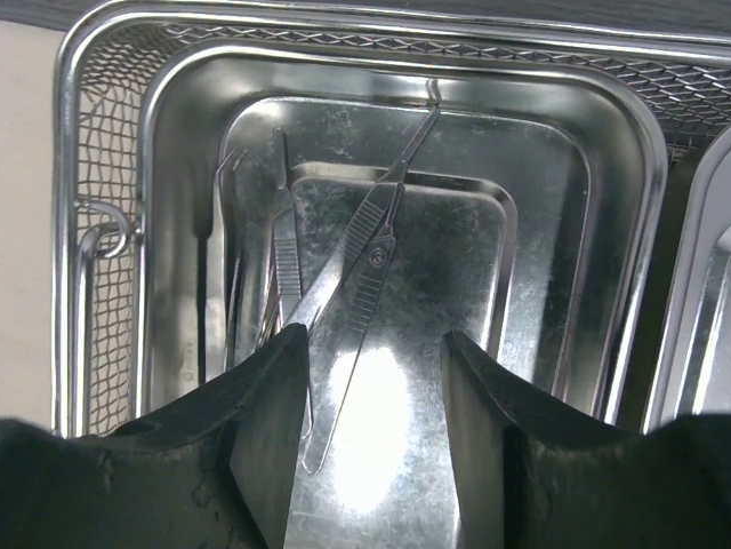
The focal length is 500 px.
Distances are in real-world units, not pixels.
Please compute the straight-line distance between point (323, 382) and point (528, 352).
8.4 centimetres
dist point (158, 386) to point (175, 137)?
I'd say 8.5 centimetres.
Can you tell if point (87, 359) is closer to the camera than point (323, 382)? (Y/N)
Y.
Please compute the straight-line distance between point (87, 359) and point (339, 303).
Estimated: 9.0 centimetres.
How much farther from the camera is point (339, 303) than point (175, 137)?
It's 3.8 centimetres farther away.
